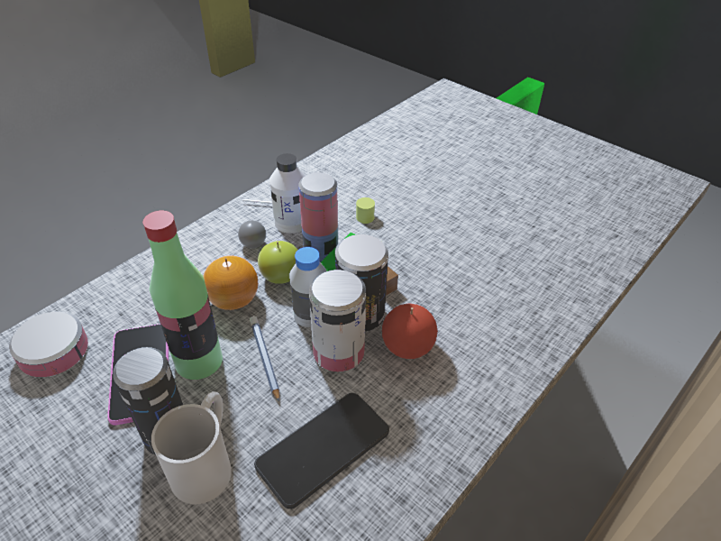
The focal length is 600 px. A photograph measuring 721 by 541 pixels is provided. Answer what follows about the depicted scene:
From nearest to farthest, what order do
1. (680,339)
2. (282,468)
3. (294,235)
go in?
(282,468) → (294,235) → (680,339)

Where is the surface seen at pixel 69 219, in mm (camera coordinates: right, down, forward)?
(-1160, -203, 2378)

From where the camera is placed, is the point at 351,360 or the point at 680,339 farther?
the point at 680,339

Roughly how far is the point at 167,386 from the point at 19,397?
0.825 ft

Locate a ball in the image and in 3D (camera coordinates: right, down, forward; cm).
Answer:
[251,233], at (-16.2, -5.4, 88.6)

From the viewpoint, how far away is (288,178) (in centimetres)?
88.2

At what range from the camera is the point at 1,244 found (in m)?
2.27

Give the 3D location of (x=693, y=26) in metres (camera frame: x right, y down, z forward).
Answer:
(1.300, -0.952, 2.327)

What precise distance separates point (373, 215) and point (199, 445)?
0.46m

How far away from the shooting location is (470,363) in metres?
0.76

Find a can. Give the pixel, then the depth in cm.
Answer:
[319, 212], 81.9 cm

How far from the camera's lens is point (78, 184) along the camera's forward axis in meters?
2.55

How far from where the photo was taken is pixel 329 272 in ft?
2.31

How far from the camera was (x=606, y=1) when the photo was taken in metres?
2.49

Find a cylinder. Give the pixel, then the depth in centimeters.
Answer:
(365, 210), 94.4 centimeters

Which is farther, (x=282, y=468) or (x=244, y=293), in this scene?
(x=244, y=293)

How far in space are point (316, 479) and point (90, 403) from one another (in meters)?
0.29

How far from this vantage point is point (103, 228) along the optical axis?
234.0cm

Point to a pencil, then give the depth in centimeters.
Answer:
(265, 357), 75.5 centimeters

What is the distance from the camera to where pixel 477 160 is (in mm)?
1096

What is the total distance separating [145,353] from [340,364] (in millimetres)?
237
